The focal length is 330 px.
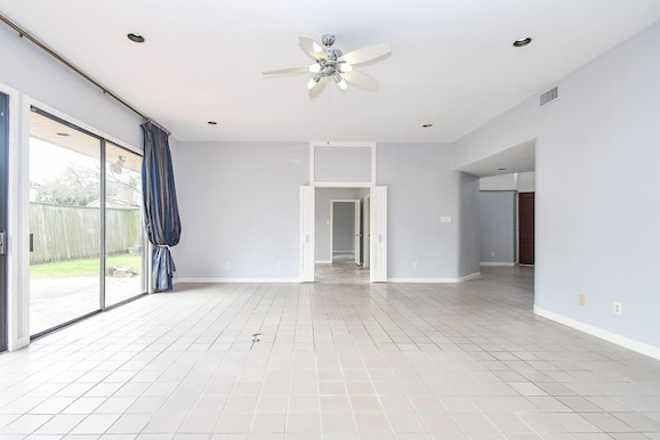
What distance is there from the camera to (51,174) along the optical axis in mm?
3375

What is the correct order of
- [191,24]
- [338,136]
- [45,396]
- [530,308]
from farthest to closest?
[338,136]
[530,308]
[191,24]
[45,396]

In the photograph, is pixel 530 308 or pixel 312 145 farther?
pixel 312 145

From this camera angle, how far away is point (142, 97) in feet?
14.0

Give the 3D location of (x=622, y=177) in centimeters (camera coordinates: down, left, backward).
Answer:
(-41, -276, -322)

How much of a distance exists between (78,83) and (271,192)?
3.54 metres

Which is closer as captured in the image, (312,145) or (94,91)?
(94,91)

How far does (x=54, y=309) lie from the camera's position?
148 inches

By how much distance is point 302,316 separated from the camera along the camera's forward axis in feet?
13.5

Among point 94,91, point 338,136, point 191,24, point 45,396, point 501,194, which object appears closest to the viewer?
point 45,396

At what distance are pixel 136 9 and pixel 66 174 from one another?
2180 mm

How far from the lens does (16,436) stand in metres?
1.69

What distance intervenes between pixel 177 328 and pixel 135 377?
1.18 meters

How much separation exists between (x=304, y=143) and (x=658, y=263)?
534 cm

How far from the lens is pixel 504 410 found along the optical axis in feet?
6.72

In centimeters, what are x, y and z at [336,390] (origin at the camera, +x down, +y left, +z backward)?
(116, -4, -224)

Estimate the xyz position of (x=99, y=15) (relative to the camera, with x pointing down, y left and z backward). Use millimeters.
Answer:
(-1652, 1859, -2569)

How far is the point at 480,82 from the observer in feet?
13.1

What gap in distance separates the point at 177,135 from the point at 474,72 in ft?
16.5

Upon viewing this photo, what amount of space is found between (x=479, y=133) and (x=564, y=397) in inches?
182

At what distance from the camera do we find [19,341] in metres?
2.85

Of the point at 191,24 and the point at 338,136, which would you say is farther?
the point at 338,136

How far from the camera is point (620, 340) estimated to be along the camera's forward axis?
10.6 feet
